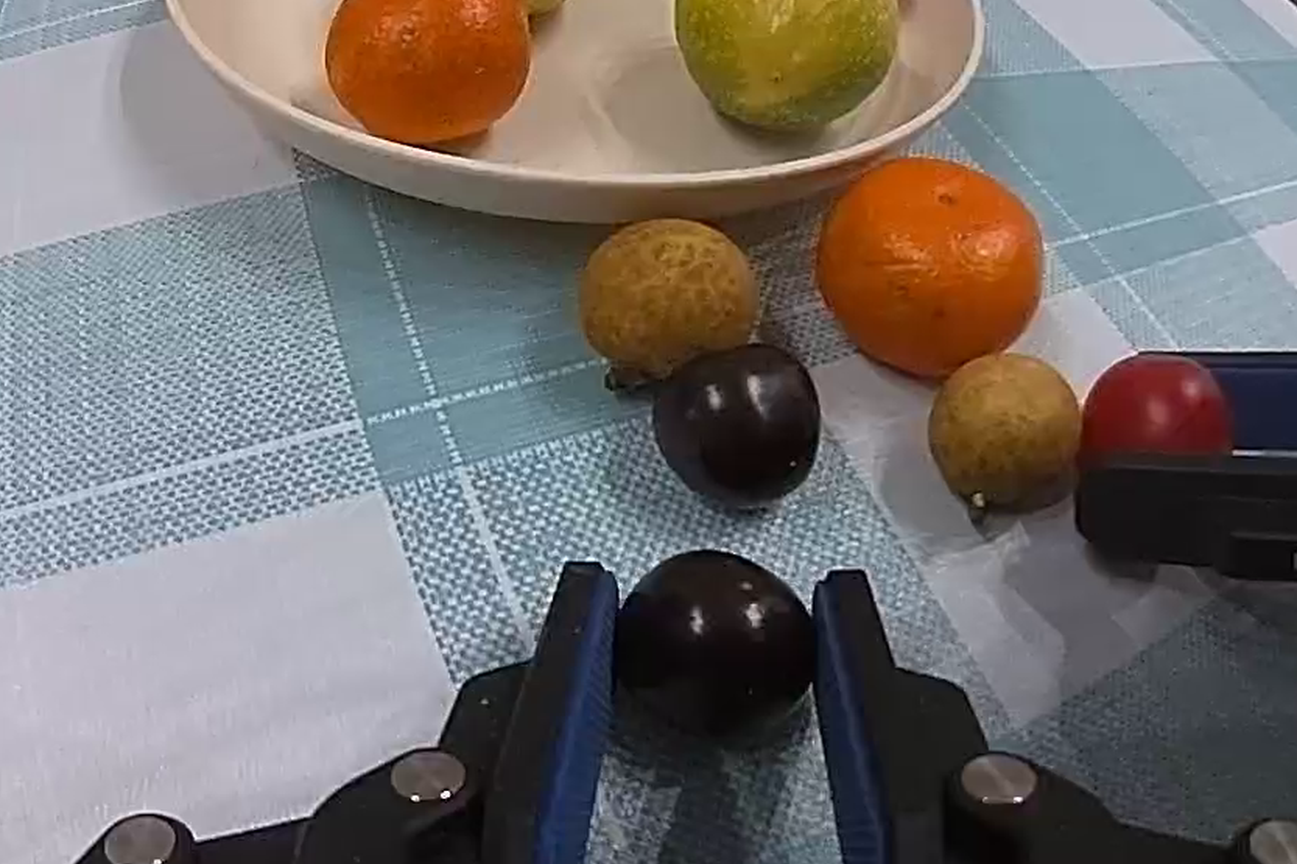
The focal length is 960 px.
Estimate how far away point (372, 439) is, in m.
0.15
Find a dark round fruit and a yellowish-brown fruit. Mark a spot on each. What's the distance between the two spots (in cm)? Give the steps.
Dark round fruit: at (735, 414), depth ~ 13.9 cm
Yellowish-brown fruit: at (665, 295), depth ~ 14.7 cm
Gap in the image plane ~ 2.1 cm
Depth gap = 14.7 - 13.9 = 0.8 cm
Straight-line distance = sqrt(gap in the image plane**2 + depth gap**2) = sqrt(2.1**2 + 0.8**2) = 2.2 cm
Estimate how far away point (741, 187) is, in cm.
16.2
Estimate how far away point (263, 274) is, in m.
0.16
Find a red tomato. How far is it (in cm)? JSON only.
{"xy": [1149, 400], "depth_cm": 15.3}
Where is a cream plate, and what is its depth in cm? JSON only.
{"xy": [614, 133], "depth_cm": 20.1}
